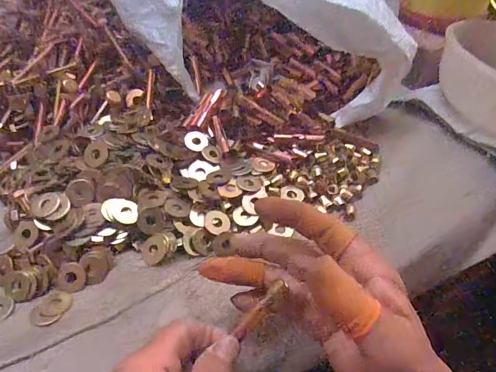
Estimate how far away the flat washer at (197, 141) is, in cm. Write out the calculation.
Edge pixels: (184, 141), (208, 141)
Physical size ≈ 2.2 cm
Size in the image = 208 − 184 = 24 px
Focal length ≈ 390 px
Distance = focal length × physical size / size in the image = 390 × 2.2 / 24 = 35.8 cm
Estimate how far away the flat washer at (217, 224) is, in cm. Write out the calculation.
Edge pixels: (203, 222), (230, 222)
Physical size ≈ 2.1 cm
Size in the image = 230 − 203 = 27 px
Distance = focal length × physical size / size in the image = 390 × 2.1 / 27 = 30.3 cm
